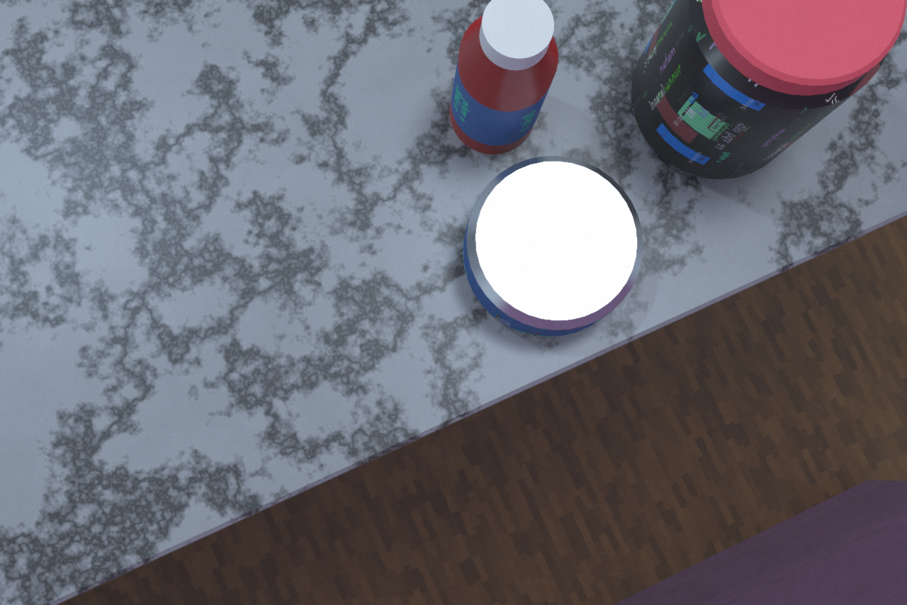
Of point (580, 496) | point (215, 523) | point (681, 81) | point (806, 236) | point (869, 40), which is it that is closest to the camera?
point (869, 40)

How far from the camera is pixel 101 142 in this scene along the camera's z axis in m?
0.530

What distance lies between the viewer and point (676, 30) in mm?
459

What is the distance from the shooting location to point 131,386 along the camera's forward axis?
51.2 cm

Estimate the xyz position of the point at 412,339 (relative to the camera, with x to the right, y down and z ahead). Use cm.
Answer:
(-2.1, 1.8, 52.4)

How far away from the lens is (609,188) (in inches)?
19.92

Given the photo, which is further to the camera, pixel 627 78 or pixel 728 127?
pixel 627 78

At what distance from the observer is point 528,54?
435 mm

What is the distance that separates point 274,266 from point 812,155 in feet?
0.931

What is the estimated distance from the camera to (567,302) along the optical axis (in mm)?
496

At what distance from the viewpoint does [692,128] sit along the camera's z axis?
491mm

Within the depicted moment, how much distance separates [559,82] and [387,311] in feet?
0.491

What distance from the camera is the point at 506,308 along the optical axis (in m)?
0.496

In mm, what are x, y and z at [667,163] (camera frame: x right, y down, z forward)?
(110, -72, 547)

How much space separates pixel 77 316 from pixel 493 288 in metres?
0.204

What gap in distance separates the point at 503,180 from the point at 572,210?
36 millimetres

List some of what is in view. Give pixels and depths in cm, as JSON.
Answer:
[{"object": "bottle", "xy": [503, 75], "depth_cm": 45.2}]

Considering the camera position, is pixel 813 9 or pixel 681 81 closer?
pixel 813 9
